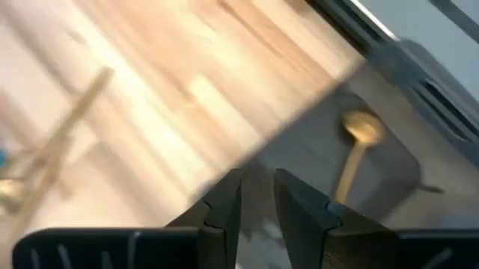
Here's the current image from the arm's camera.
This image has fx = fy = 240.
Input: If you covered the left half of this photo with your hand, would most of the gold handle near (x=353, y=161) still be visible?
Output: Yes
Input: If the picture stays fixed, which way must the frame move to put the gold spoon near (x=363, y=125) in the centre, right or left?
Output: Right
